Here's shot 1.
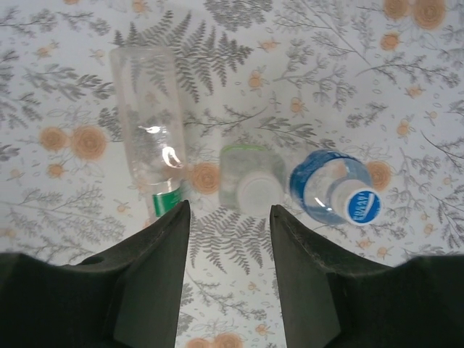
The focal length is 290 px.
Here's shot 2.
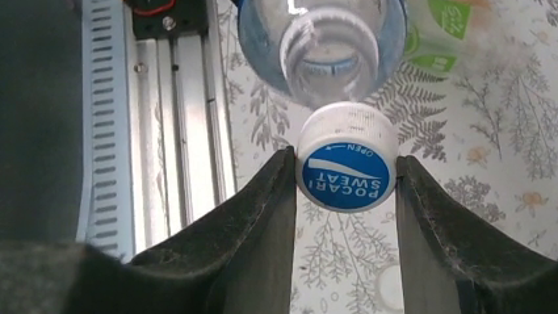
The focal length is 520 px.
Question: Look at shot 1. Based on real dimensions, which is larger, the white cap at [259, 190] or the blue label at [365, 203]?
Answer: The white cap.

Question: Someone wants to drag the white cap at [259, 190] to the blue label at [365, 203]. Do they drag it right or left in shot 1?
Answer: Right.

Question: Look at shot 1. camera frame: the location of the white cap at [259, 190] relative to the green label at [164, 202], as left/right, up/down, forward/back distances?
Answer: Right 9.3 cm, up 2.1 cm, back 11.4 cm.

